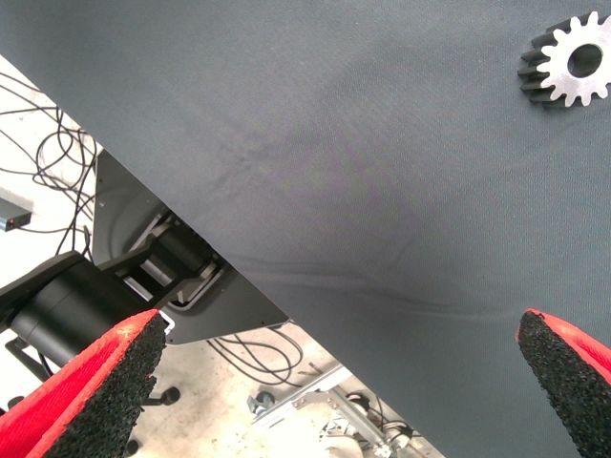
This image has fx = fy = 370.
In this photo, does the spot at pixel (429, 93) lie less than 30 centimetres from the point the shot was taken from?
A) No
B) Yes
B

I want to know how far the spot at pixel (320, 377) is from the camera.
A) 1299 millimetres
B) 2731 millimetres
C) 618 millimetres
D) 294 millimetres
A

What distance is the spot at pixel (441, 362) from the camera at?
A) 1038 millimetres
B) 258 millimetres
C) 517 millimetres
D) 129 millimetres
B

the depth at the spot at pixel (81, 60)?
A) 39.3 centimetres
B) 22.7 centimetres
B

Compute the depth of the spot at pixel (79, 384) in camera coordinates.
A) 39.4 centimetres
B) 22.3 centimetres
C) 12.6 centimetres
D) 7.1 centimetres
D

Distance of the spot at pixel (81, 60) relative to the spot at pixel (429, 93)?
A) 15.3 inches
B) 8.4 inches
B

